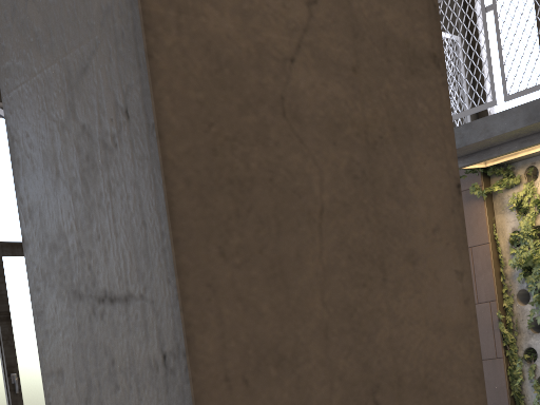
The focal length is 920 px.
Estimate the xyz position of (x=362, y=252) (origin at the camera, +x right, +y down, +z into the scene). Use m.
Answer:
(0.12, 0.06, 1.22)

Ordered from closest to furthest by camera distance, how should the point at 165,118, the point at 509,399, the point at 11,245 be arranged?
the point at 165,118
the point at 509,399
the point at 11,245

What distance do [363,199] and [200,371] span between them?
0.36 meters

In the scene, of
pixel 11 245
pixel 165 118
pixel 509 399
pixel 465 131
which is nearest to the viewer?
pixel 165 118

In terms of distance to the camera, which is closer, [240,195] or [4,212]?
[240,195]

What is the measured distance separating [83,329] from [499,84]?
7.47 m

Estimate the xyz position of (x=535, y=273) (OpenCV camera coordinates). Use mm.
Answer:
(2237, 573, 7717)

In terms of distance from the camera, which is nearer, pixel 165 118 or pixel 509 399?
pixel 165 118

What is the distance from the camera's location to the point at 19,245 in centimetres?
888

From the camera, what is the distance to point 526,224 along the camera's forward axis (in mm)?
7835

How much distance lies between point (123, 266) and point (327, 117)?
0.33 metres

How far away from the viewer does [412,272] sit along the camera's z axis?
4.18 feet

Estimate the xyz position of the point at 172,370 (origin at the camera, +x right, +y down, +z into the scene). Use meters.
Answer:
(-0.11, 0.18, 1.03)

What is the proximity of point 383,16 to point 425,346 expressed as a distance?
456 mm

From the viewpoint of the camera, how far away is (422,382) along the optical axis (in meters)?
1.24

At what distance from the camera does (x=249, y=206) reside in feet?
3.64

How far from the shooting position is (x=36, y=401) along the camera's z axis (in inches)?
339

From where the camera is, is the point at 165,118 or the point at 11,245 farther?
the point at 11,245

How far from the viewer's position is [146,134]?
1065 millimetres

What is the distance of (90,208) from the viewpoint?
1155mm

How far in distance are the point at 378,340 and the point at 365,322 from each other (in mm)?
32

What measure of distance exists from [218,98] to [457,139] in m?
6.33

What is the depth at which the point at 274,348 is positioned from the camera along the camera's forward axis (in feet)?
3.57
